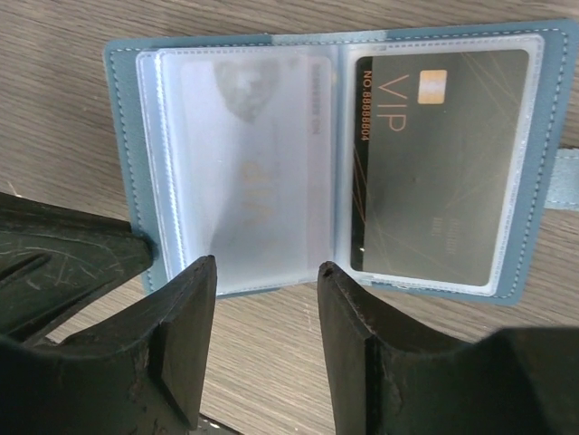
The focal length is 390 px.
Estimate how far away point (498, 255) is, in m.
0.148
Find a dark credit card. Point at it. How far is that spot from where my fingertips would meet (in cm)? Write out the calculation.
Where the fingertips would meet: pixel (265, 270), depth ≈ 14.9 cm
Dark credit card: pixel (436, 100), depth ≈ 13.3 cm
Forward = object depth - fingertip depth = 13.3 - 14.9 = -1.6 cm
Right of the fingertips ≈ 5.9 cm
Down from the fingertips ≈ -6.0 cm
Total distance = √(forward² + right² + down²) = √((-1.6)² + 5.9² + (-6.0)²) = 8.6 cm
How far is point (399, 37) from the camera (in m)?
0.133
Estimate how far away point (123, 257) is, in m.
0.147
